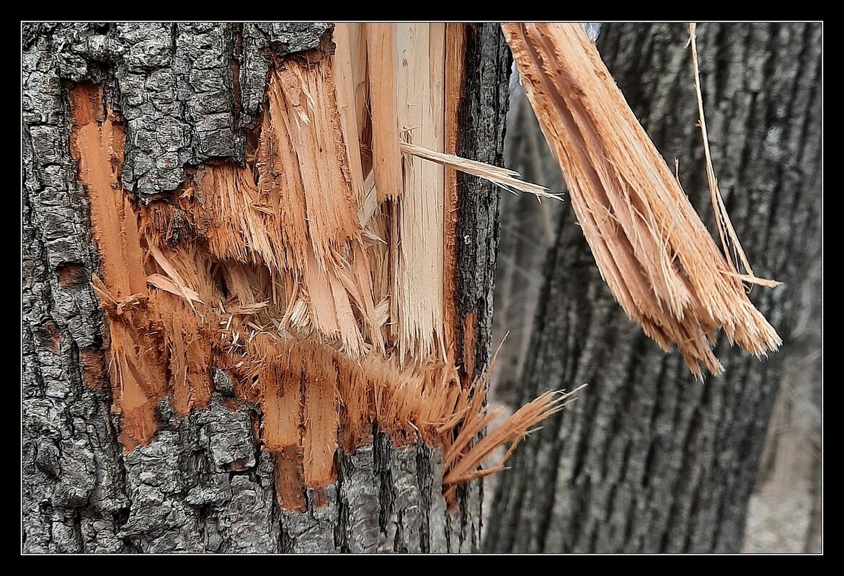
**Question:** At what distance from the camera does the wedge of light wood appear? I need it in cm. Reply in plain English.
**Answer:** Roughly 45.2 centimeters.

